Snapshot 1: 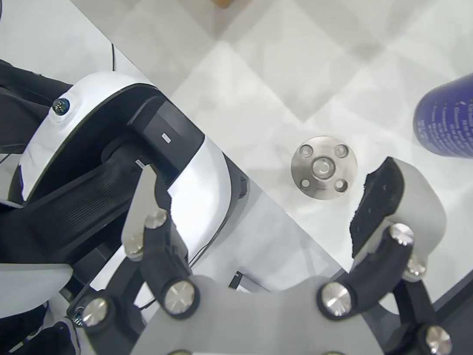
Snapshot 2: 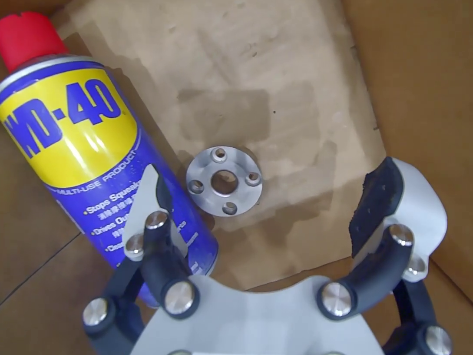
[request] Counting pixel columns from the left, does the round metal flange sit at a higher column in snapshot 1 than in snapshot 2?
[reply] Yes
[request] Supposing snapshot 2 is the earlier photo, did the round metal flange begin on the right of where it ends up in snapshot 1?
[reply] No
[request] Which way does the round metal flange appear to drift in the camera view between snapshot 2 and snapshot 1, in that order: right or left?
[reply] Right
